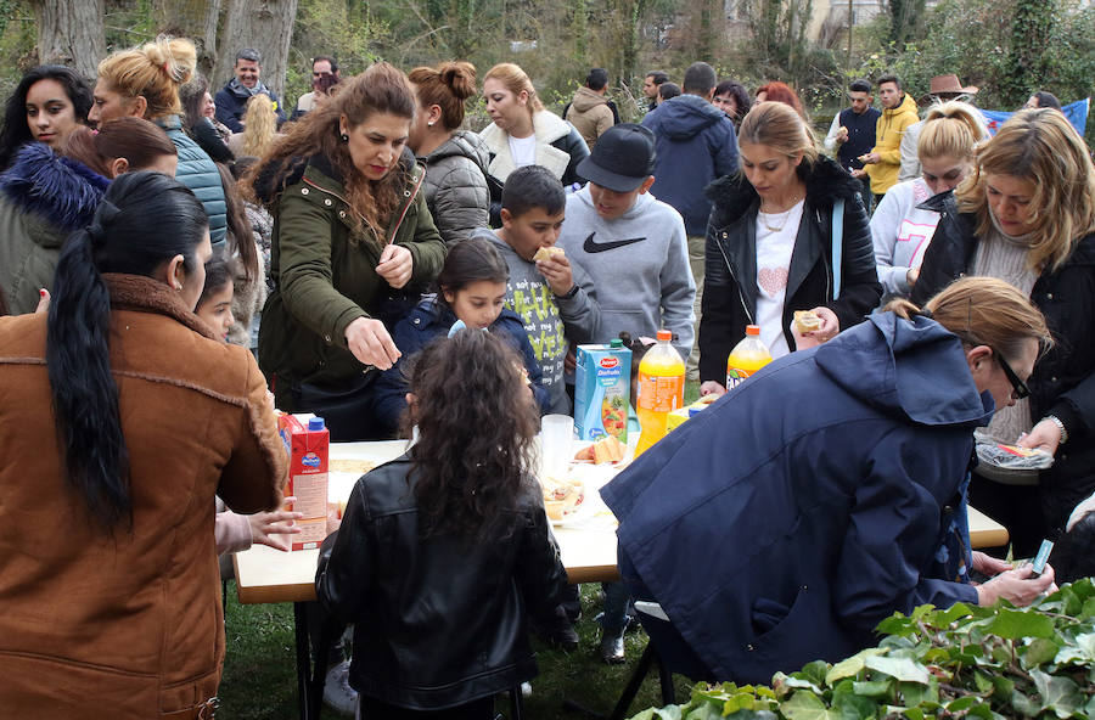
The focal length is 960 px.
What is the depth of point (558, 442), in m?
2.941
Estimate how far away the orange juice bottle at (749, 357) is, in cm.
309.6
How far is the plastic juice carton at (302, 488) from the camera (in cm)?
244.1
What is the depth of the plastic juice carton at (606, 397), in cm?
320.5
